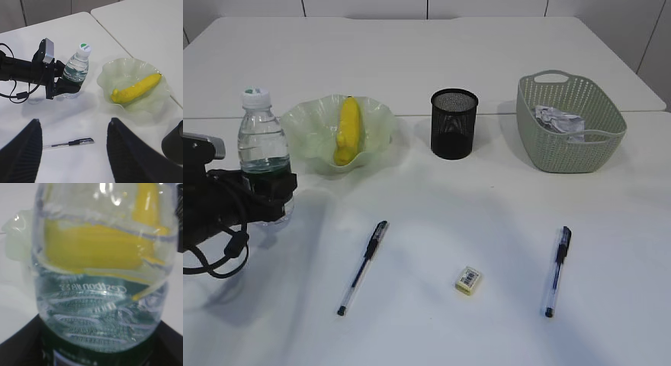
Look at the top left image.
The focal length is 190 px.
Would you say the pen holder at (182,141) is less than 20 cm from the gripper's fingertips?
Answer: No.
